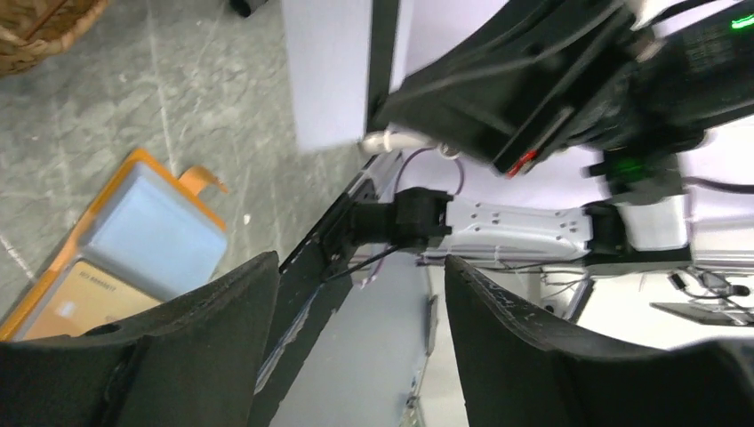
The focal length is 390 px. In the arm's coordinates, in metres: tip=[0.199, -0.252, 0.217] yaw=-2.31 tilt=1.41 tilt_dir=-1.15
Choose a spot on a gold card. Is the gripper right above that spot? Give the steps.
Gold card: at (95, 300)
Where the gripper would land: (55, 273)
Offset right in the picture: about 0.024 m
Offset up in the picture: about -0.015 m
Picture right, in the arm's axes = (cos(yaw), sin(yaw)) = (cos(-2.31), sin(-2.31)) = (-0.674, -0.739)
Picture up, in the arm's axes = (-sin(yaw), cos(yaw)) = (0.739, -0.674)
Move = offset right * picture right + offset up * picture up = 0.024 * (-0.674, -0.739) + (-0.015) * (0.739, -0.674) = (-0.027, -0.008) m
Target = tip + move = (0.199, -0.252) + (-0.027, -0.008) = (0.172, -0.260) m
Distance to move = sqrt((-0.027)^2 + (-0.008)^2) = 0.028 m
Lined up (within 0.02 m)? 0.028 >= 0.02, so no
